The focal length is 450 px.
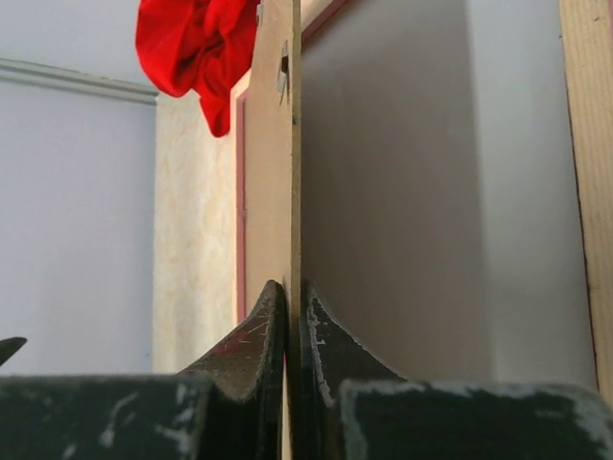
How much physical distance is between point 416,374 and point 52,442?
8.73 inches

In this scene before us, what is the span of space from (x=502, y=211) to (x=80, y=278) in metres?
0.80

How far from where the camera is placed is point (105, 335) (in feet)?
2.70

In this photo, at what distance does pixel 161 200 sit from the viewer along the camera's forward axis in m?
0.79

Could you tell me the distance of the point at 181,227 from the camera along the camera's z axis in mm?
662

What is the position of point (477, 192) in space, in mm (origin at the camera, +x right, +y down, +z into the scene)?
(77, -17, 202)

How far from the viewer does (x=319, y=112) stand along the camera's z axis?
32.6 centimetres

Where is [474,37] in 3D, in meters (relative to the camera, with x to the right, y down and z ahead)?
(0.078, -0.089, 0.206)

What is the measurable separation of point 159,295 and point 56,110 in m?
0.40

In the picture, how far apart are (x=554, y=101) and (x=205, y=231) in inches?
17.71

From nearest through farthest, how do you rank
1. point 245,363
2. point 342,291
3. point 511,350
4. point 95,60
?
point 245,363
point 511,350
point 342,291
point 95,60

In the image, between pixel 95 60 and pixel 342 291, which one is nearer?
pixel 342 291

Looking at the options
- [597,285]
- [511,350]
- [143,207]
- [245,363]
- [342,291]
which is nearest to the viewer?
[245,363]

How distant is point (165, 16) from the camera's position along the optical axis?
1.459 feet

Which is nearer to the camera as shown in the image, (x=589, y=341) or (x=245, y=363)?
(x=245, y=363)

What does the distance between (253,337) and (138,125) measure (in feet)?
2.94

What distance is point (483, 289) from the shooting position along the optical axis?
0.647 ft

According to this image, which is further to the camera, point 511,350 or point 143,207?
point 143,207

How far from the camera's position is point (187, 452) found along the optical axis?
33 millimetres

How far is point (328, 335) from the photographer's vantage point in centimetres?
9.7

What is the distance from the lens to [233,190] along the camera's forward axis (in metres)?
0.48

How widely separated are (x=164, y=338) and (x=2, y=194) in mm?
383

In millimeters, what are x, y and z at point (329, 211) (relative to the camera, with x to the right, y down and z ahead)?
(16, -13, 310)
